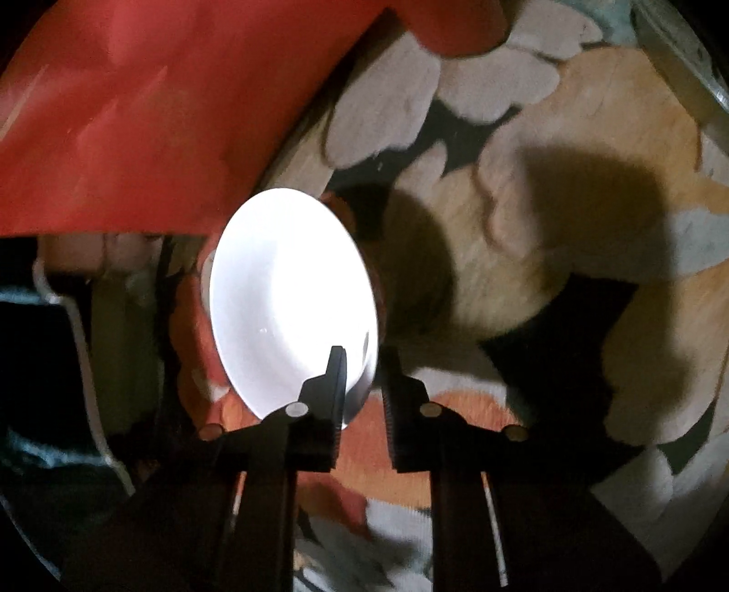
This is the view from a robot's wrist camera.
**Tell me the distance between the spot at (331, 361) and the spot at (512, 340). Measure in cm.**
About 7.9 cm

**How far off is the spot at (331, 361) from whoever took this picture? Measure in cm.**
About 10.7 cm

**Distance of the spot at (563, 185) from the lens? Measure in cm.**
About 9.5 cm

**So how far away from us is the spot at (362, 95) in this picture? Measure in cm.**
About 15.5 cm

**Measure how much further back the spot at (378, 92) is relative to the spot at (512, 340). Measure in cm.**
About 3.9 cm

